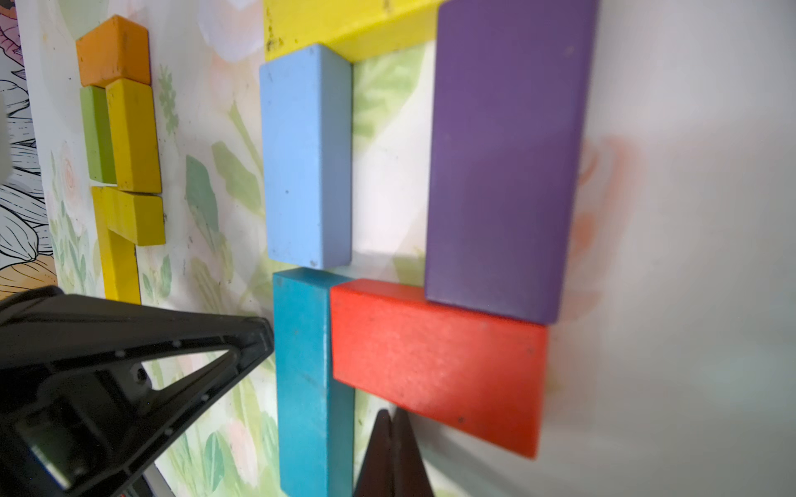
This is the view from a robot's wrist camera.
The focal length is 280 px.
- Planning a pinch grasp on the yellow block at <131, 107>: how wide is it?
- 2.7 cm
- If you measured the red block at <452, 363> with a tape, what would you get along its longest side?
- 6.0 cm
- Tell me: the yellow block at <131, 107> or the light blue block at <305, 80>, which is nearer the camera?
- the light blue block
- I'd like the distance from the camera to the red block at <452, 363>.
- 7.0 cm
